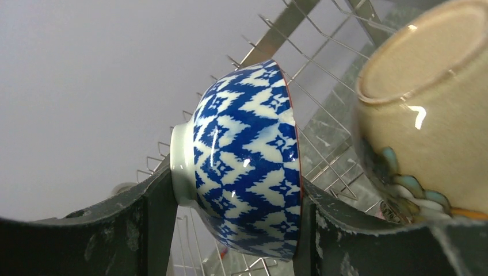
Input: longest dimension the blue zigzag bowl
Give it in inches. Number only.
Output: 3.5
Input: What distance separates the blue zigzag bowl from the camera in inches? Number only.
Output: 3.9
